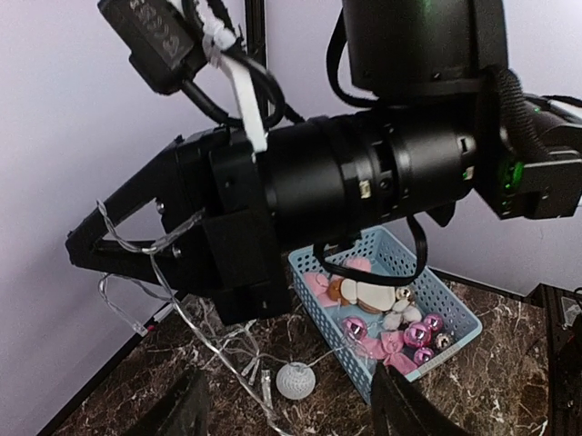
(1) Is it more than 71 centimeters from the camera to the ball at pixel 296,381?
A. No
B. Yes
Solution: A
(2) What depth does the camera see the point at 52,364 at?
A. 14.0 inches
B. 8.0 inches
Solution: A
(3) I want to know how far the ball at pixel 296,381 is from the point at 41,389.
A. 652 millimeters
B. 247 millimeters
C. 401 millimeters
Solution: C
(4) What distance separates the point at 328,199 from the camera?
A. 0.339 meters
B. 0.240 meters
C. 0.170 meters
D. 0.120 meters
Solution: D
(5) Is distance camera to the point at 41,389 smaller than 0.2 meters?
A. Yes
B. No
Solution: B
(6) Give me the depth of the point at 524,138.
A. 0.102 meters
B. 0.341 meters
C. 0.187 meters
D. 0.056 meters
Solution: A
